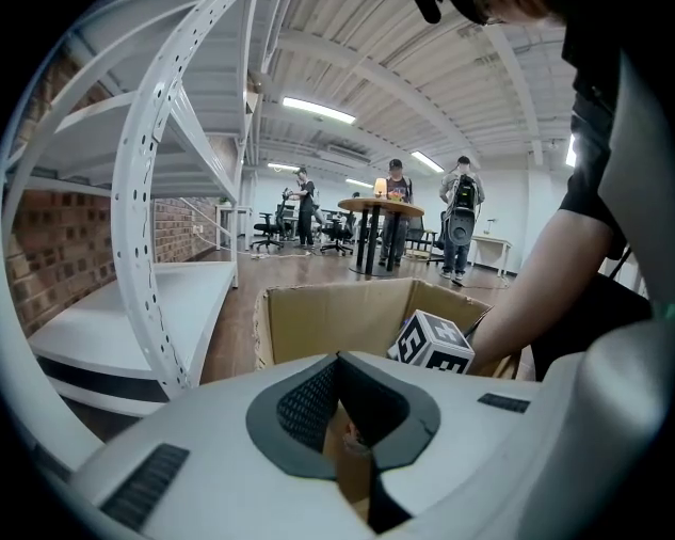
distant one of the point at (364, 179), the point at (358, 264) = The point at (364, 179).
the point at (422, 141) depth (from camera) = 3.0m.
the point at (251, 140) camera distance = 3.0m.
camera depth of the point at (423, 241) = 3.1m.
